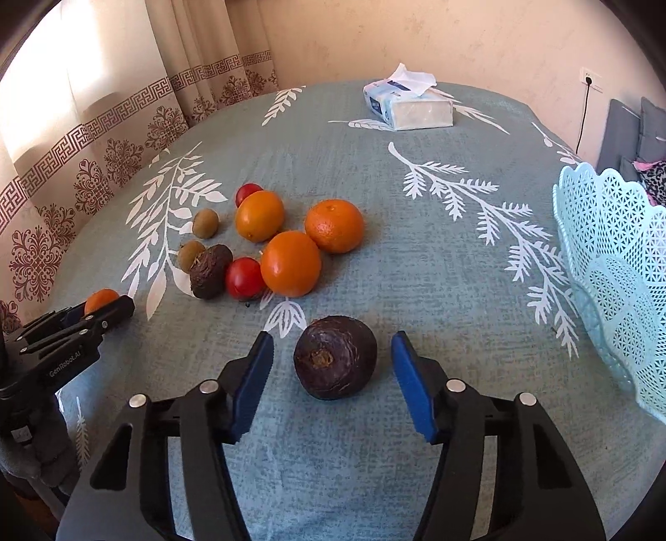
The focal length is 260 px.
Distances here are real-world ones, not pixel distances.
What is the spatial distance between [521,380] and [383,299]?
0.312ft

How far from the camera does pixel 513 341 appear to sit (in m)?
0.113

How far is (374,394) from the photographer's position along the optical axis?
11.3 cm

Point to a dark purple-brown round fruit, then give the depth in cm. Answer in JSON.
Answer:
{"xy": [335, 357], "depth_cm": 10.8}

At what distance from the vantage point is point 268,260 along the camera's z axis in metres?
0.146

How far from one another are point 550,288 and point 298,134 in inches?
13.42

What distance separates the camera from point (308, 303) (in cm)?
15.5

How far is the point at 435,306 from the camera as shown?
0.138 m

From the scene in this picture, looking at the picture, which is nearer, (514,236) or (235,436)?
(235,436)

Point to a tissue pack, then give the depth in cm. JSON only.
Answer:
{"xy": [410, 104], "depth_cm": 25.6}

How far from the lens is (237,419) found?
2.63 inches

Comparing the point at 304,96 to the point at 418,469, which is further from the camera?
the point at 304,96

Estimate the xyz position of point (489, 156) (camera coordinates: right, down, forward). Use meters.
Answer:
(0.181, -0.133, 0.228)

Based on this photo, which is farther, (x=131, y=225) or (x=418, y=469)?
(x=131, y=225)

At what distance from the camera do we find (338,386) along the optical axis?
4.10 inches

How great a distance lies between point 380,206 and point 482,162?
5.49 inches

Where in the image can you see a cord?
(588, 79)

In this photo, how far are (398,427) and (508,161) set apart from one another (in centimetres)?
28.7

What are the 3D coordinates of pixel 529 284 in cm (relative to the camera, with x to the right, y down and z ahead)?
(13.2, 0.7, 13.2)

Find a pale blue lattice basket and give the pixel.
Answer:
(603, 232)

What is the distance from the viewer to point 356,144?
0.271m
